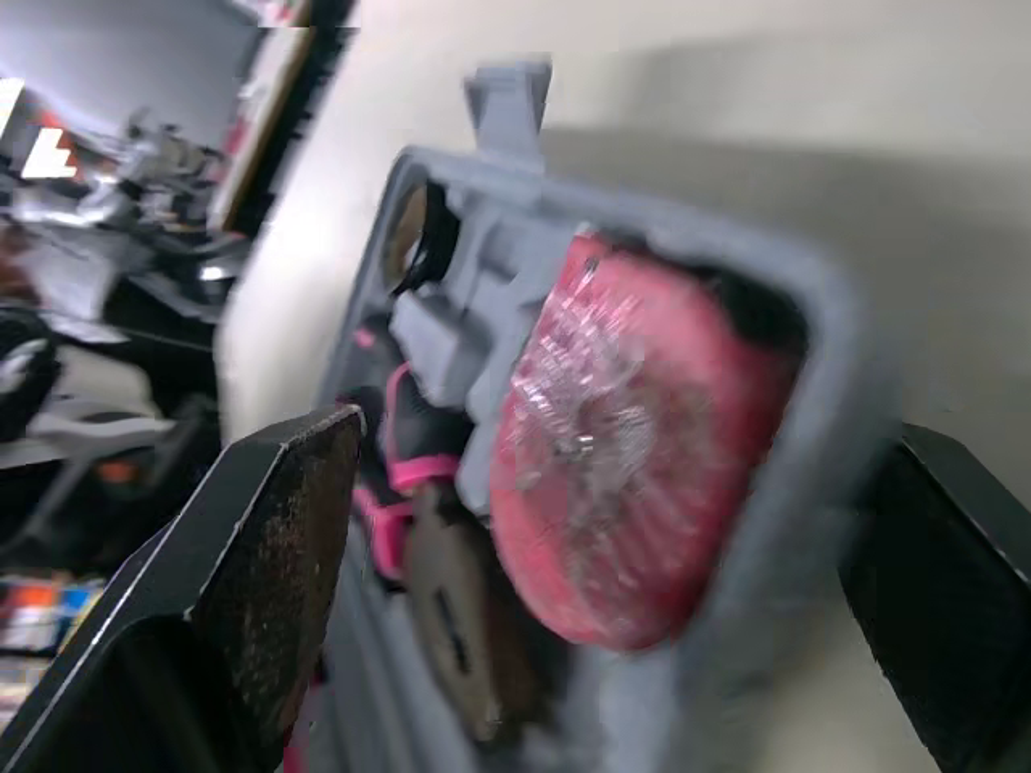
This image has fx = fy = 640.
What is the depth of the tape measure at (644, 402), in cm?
9.8
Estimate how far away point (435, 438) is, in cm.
16.0
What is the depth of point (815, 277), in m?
0.074
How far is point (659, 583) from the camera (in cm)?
8.2
